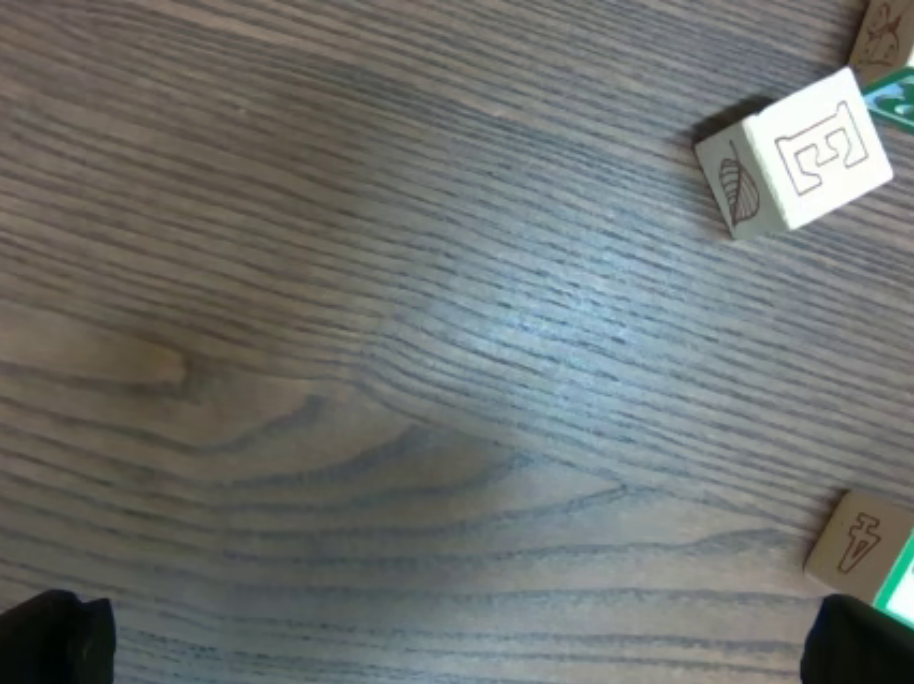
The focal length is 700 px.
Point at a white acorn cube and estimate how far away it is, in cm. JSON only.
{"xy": [794, 161], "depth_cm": 17.2}
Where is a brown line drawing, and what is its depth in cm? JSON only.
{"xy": [865, 537], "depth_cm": 19.7}
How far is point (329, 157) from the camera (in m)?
0.193
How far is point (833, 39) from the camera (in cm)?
20.0
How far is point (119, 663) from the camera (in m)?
0.202
